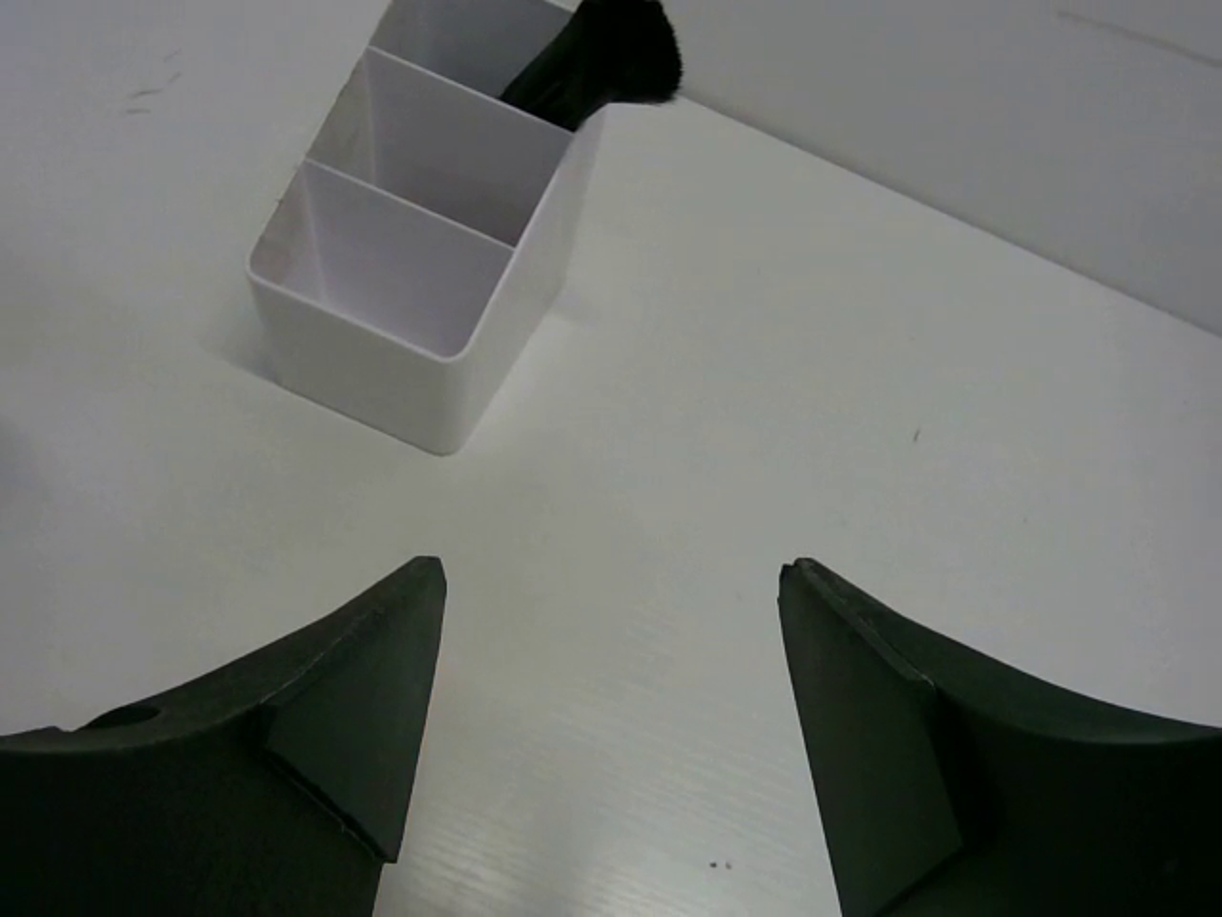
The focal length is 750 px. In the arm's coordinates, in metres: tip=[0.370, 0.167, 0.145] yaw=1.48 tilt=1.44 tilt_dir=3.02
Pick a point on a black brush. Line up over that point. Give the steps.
Black brush: at (604, 58)
Going straight down, the gripper lands at: (529, 759)
Offset right in the image ≈ -0.001 m
Offset up in the image ≈ 0.212 m
Image right, in the arm's axes = (cos(yaw), sin(yaw)) = (cos(1.48), sin(1.48)) = (0.091, 0.996)
Image up, in the arm's axes = (-sin(yaw), cos(yaw)) = (-0.996, 0.091)
Move = offset right × image right + offset up × image up = -0.001 × (0.091, 0.996) + 0.212 × (-0.996, 0.091) = (-0.211, 0.018) m
New position = tip + move = (0.370, 0.167) + (-0.211, 0.018) = (0.159, 0.185) m
Distance to move = √((-0.211)² + 0.018²) = 0.212 m
Lined up before moving (within 0.02 m)? 0.212 ≥ 0.02, so no
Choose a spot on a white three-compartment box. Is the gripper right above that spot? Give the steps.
White three-compartment box: at (409, 268)
Going straight down, the gripper lands at: (529, 759)
Offset right in the image ≈ -0.068 m
Offset up in the image ≈ 0.185 m
Image right, in the arm's axes = (cos(yaw), sin(yaw)) = (cos(1.48), sin(1.48)) = (0.091, 0.996)
Image up, in the arm's axes = (-sin(yaw), cos(yaw)) = (-0.996, 0.091)
Move = offset right × image right + offset up × image up = -0.068 × (0.091, 0.996) + 0.185 × (-0.996, 0.091) = (-0.190, -0.051) m
New position = tip + move = (0.370, 0.167) + (-0.190, -0.051) = (0.180, 0.116) m
Distance to move = √((-0.190)² + (-0.051)²) = 0.197 m
Lined up (within 0.02 m)? 0.197 ≥ 0.02, so no
